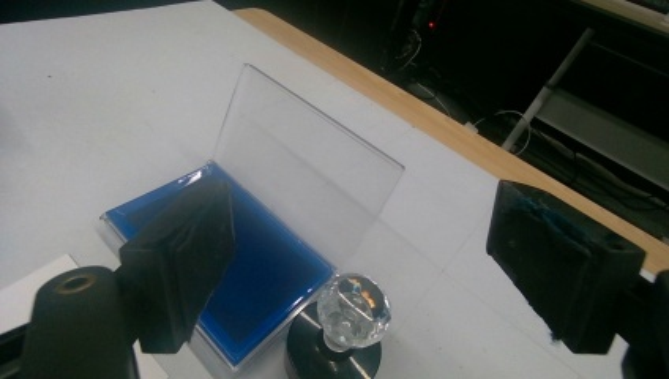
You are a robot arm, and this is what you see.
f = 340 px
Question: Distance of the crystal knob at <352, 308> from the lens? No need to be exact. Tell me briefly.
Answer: About 15 cm.

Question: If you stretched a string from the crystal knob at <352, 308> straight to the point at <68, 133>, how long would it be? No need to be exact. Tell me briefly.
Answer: They're about 29 cm apart.

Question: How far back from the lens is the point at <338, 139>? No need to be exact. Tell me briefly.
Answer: 22 cm.

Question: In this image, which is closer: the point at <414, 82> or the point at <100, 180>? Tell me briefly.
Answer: That would be the point at <100, 180>.

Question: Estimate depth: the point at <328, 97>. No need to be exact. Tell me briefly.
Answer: Maybe 41 cm.

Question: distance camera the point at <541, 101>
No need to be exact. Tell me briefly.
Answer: The point at <541, 101> sits about 145 cm away.

